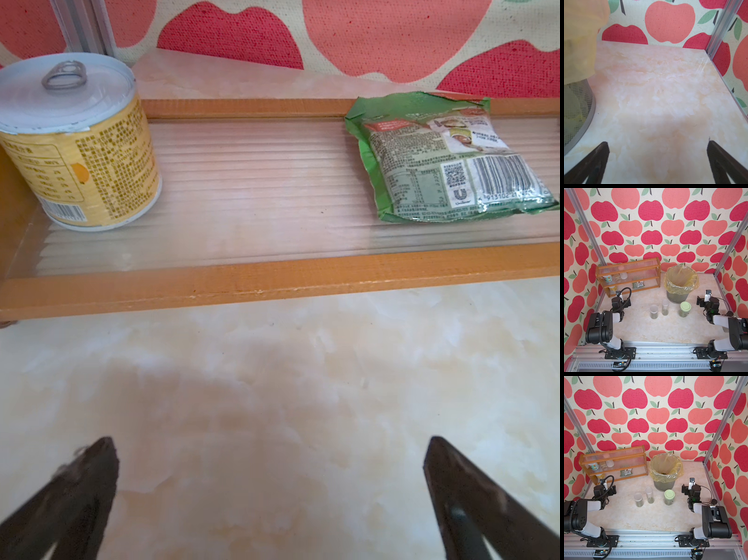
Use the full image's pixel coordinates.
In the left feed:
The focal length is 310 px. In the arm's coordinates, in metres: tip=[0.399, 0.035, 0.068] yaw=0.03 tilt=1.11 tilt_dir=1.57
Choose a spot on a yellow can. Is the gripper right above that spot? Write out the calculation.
Yellow can: pixel (73, 145)
Where the gripper would land: (265, 475)
Offset right in the image ≈ -0.098 m
Offset up in the image ≈ 0.124 m
Image right, in the arm's axes = (cos(yaw), sin(yaw)) = (cos(0.03), sin(0.03)) = (1.000, 0.030)
Image up, in the arm's axes = (-sin(yaw), cos(yaw)) = (-0.030, 1.000)
Move = offset right × image right + offset up × image up = -0.098 × (1.000, 0.030) + 0.124 × (-0.030, 1.000) = (-0.102, 0.121) m
Goal = tip + move = (0.399, 0.035) + (-0.102, 0.121) = (0.297, 0.156) m
Distance to move = √((-0.102)² + 0.121²) = 0.158 m
Lined up (within 0.02 m)? 0.158 ≥ 0.02, so no
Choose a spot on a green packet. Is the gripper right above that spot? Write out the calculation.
Green packet: pixel (450, 155)
Where the gripper would land: (265, 475)
Offset right in the image ≈ 0.119 m
Offset up in the image ≈ 0.165 m
Image right, in the arm's axes = (cos(yaw), sin(yaw)) = (cos(0.03), sin(0.03)) = (1.000, 0.030)
Image up, in the arm's axes = (-sin(yaw), cos(yaw)) = (-0.030, 1.000)
Move = offset right × image right + offset up × image up = 0.119 × (1.000, 0.030) + 0.165 × (-0.030, 1.000) = (0.114, 0.169) m
Goal = tip + move = (0.399, 0.035) + (0.114, 0.169) = (0.513, 0.204) m
Distance to move = √(0.114² + 0.169²) = 0.204 m
Lined up (within 0.02 m)? 0.204 ≥ 0.02, so no
